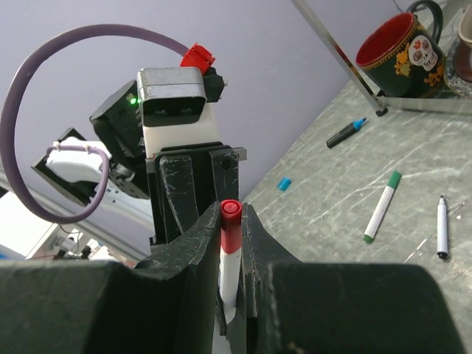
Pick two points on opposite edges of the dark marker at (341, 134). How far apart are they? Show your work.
Real size ≈ 9.8 cm
Opposite edges: (326, 145), (366, 119)
Size in the image = √((366 − 326)² + (145 − 119)²) = 48 px
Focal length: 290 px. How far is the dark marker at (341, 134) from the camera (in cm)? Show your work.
Depth = focal length × real size / size in the image = 290 × 9.8 / 48 = 59.2 cm
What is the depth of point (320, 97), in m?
0.831
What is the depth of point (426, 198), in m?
0.391
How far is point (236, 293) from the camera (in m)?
0.191
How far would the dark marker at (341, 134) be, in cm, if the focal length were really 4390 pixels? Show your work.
Depth = focal length × real size / size in the image = 4390 × 9.8 / 48 = 896.3 cm
